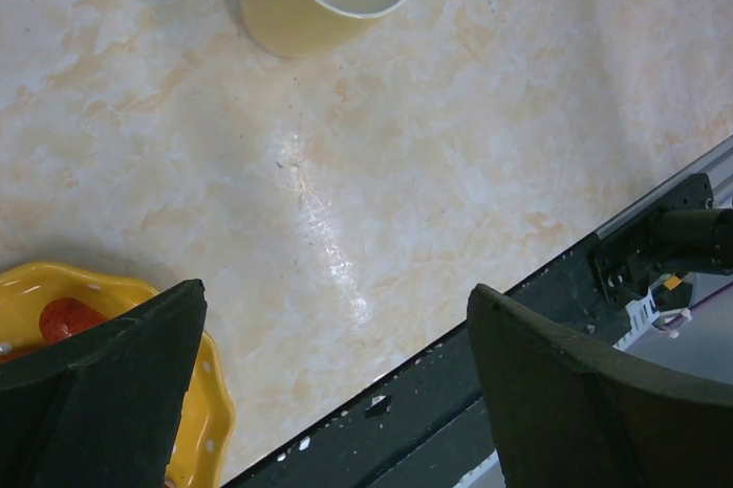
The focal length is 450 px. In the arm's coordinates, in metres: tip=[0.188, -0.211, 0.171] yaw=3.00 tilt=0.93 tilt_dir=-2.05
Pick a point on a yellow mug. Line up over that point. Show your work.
Yellow mug: at (303, 19)
Going straight down, the gripper lands at: (231, 263)
Offset right in the picture: about 0.017 m
Offset up in the picture: about 0.127 m
Picture right, in the arm's axes = (cos(yaw), sin(yaw)) = (cos(3.00), sin(3.00)) = (-0.990, 0.141)
Picture up, in the arm's axes = (-sin(yaw), cos(yaw)) = (-0.141, -0.990)
Move = offset right * picture right + offset up * picture up = 0.017 * (-0.990, 0.141) + 0.127 * (-0.141, -0.990) = (-0.035, -0.123) m
Goal = tip + move = (0.188, -0.211) + (-0.035, -0.123) = (0.153, -0.334) m
Length of the move = sqrt((-0.035)^2 + (-0.123)^2) = 0.128 m
Lined up before the move (within 0.02 m)? 0.128 >= 0.02, so no
